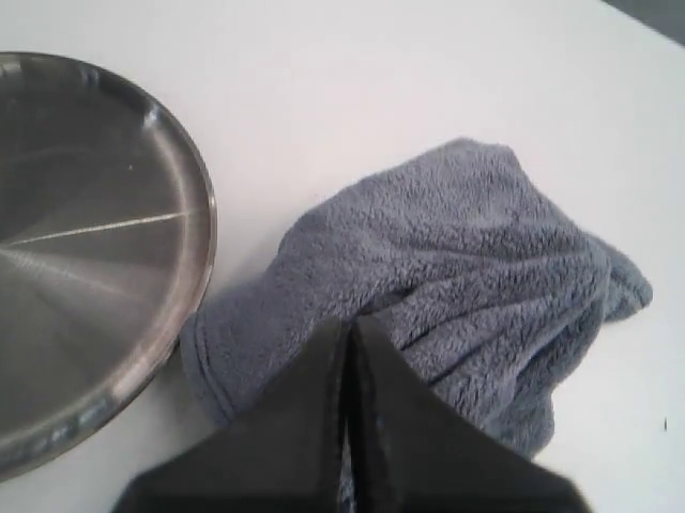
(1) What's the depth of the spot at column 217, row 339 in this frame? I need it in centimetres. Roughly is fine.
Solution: 26 cm.
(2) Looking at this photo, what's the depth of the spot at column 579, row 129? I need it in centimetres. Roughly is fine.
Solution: About 40 cm from the camera.
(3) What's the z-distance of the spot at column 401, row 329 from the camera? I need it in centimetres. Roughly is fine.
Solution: It's roughly 20 cm from the lens.
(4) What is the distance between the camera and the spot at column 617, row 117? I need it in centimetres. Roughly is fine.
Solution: It's 41 cm away.
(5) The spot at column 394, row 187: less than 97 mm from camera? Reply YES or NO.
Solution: NO
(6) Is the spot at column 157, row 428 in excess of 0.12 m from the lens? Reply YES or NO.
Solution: YES
